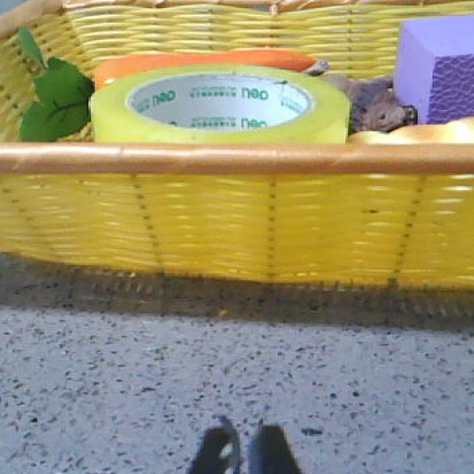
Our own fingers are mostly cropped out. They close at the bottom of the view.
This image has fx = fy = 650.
To center on the purple block at (471, 66), the arm must translate right.
The gripper's remaining advance to be level with the purple block at (471, 66) is 240 millimeters.
The sideways correction needed to align the end effector with the yellow wicker basket at (252, 216) is 4 millimeters right.
Relative to where the gripper currently aims, the yellow tape roll at (218, 107) lies 9 millimeters left and 44 millimeters up.
Judging by the wrist camera, the tool tip reaches alignment with the purple block at (471, 66) by moving up.
Along the camera's viewing axis, the yellow wicker basket at (252, 216) is 220 millimeters out.
